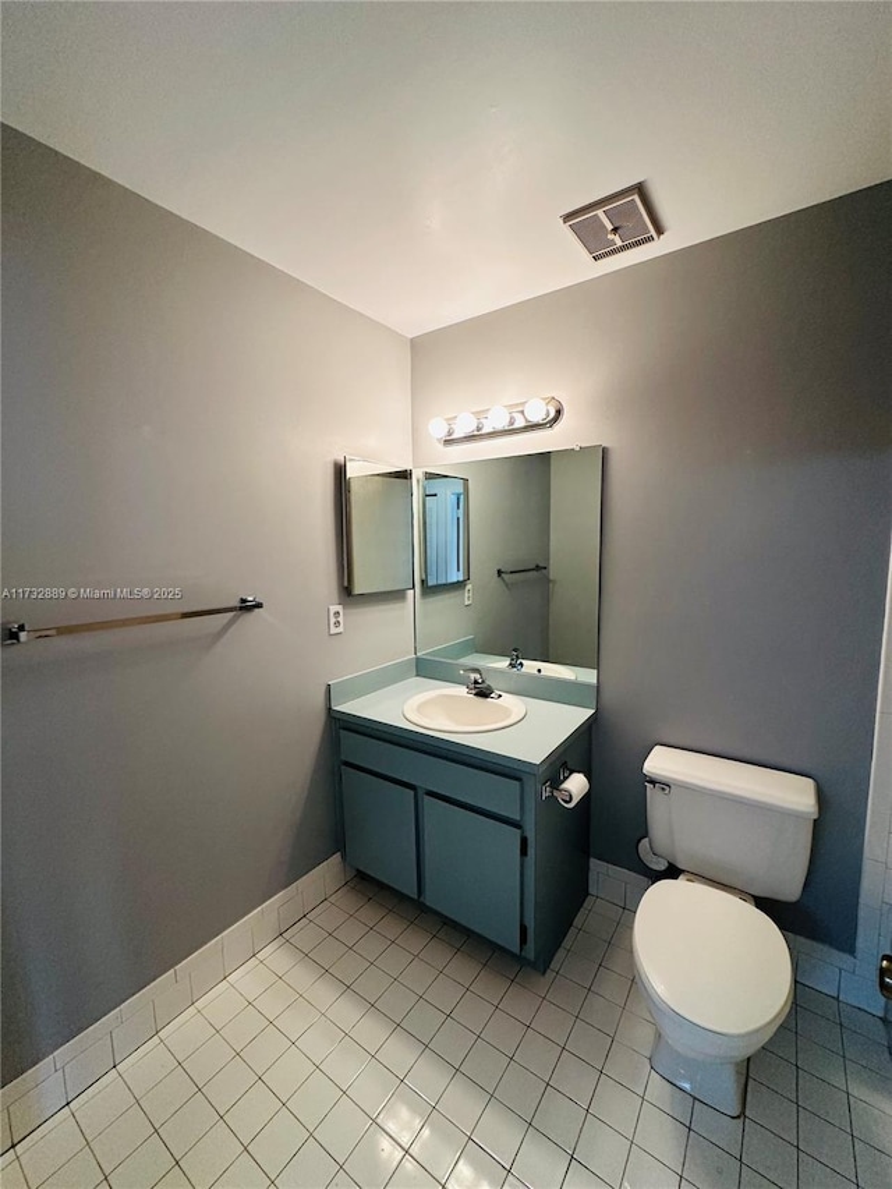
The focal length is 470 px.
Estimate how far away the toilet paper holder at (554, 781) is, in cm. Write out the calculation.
Endpoints: (541, 798), (570, 768)
True size ≈ 13.4 cm
Size in pixels = √((570 − 541)² + (798 − 768)²) = 42 px
Distance from the camera = focal length × true size / size in pixels = 470 × 13.4 / 42 = 150.0 cm
